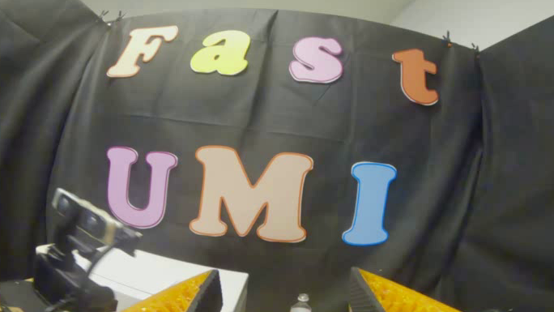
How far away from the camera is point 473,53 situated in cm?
86.9

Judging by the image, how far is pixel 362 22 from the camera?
93.4 cm

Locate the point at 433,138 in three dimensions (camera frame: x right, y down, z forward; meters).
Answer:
(0.571, -0.078, 0.819)

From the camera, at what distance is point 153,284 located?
17.63 inches

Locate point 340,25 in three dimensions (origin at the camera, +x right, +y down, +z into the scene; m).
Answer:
(0.258, -0.621, 0.932)

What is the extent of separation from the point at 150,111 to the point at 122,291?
68.0 cm

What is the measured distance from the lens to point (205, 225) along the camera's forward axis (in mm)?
756

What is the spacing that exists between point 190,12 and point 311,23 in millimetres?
535

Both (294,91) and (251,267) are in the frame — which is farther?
(294,91)

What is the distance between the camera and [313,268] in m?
0.733

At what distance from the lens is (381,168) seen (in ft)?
2.613

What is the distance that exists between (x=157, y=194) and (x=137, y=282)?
1.275 feet

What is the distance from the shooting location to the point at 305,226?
2.492 ft

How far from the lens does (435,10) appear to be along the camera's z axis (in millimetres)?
1368

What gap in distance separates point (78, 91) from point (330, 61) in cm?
107.9

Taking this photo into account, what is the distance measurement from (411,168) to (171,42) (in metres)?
1.064

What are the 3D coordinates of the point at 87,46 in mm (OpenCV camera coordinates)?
(-900, -589, 862)

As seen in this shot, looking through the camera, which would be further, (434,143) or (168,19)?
(168,19)

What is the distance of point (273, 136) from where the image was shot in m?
0.818

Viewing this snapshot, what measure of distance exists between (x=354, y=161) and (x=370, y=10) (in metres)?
2.084

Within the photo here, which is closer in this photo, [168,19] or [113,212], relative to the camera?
[113,212]
